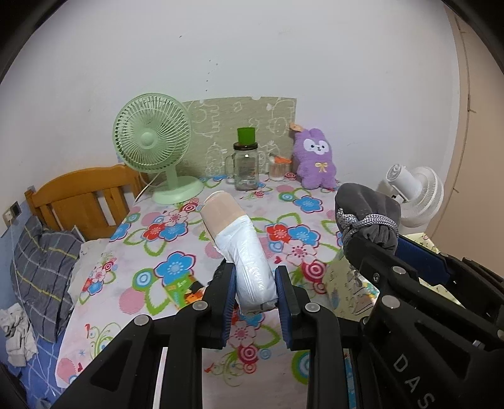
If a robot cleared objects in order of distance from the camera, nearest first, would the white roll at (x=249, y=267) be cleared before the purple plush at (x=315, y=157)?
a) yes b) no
a) yes
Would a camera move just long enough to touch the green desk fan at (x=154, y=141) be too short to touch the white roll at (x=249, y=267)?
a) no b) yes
a) no
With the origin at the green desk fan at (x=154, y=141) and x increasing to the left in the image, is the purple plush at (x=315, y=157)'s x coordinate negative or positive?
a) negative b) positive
a) negative
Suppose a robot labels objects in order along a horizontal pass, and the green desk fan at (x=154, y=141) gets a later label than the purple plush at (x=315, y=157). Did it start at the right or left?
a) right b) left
a) right
